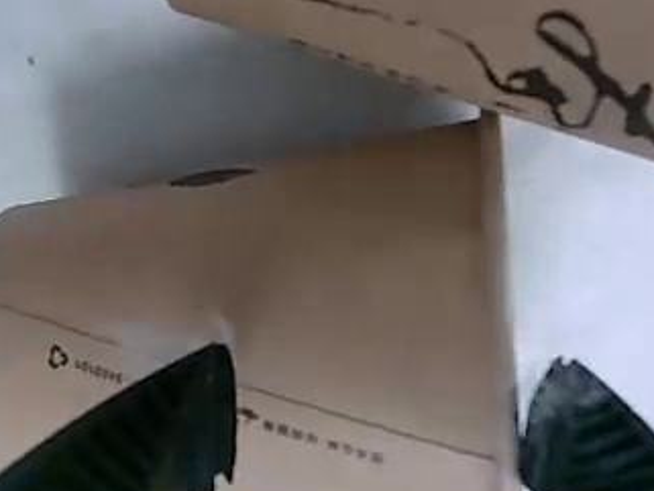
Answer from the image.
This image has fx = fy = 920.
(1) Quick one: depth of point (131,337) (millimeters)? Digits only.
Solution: 140
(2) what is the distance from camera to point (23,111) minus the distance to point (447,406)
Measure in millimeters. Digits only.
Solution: 55
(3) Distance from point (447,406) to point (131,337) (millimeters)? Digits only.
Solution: 50
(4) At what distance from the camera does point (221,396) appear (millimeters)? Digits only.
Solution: 125
